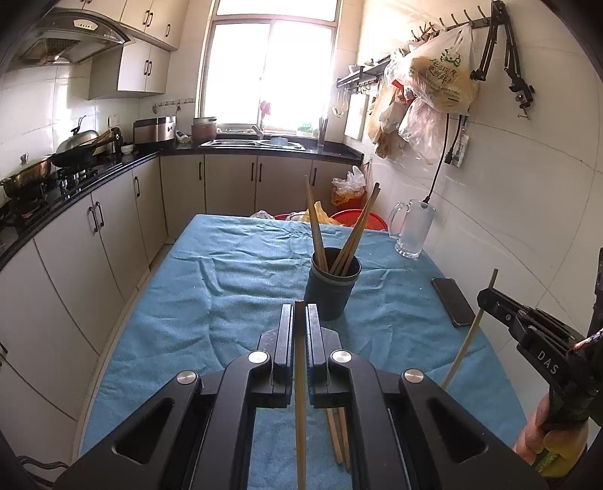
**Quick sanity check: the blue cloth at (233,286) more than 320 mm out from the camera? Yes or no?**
yes

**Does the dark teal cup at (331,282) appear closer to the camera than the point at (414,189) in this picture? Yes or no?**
yes

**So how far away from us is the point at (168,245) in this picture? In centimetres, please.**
167.1 cm

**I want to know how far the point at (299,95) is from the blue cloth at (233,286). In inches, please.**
77.1 in

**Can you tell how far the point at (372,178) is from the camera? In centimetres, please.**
132.0 cm

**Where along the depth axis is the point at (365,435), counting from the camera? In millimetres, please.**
44 mm

